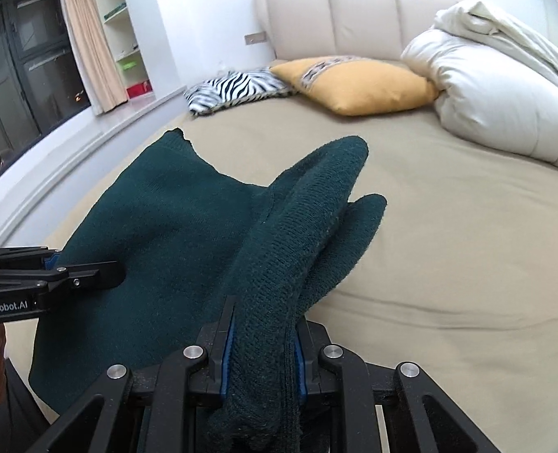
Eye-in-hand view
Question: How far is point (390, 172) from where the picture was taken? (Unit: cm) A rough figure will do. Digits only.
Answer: 42

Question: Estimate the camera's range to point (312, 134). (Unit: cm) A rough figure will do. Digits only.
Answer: 56

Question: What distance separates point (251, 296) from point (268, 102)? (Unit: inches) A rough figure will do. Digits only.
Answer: 33

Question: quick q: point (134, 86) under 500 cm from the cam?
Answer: yep

